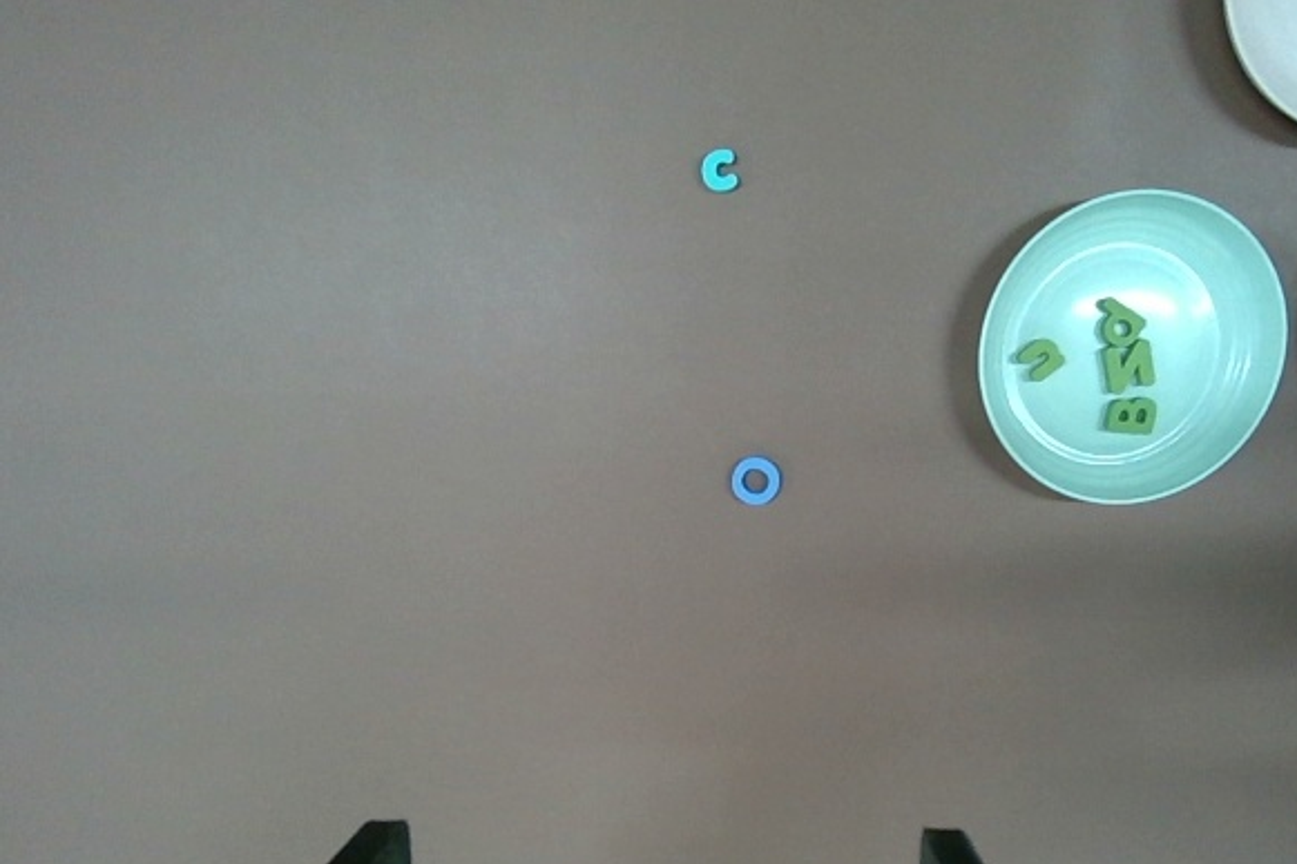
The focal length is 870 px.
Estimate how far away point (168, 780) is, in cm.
65.7
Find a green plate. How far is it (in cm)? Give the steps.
Position in the image: (1132, 331)
Edges: (1061, 489), (1204, 202)
Size in pixels = sqrt((1204 - 1061)^2 + (489 - 202)^2) = 321 px
Actual size: about 19.8 cm
Depth = focal length * actual size / size in pixels = 870 * 19.8 / 321 = 53.7 cm
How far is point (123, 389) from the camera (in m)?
0.590
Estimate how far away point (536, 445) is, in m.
0.597
